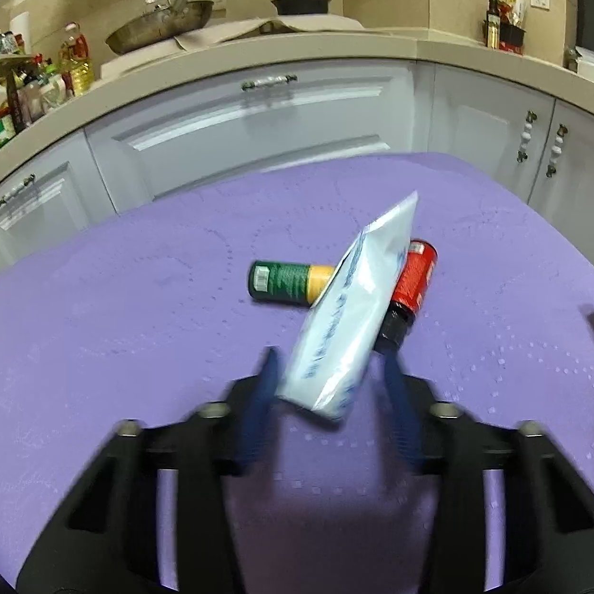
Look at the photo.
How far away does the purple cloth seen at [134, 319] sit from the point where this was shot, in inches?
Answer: 6.8
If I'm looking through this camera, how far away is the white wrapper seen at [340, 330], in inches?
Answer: 4.9
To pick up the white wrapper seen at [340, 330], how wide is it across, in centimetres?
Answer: 3.0
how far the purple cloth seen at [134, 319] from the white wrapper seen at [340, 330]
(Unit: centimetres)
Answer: 15.1
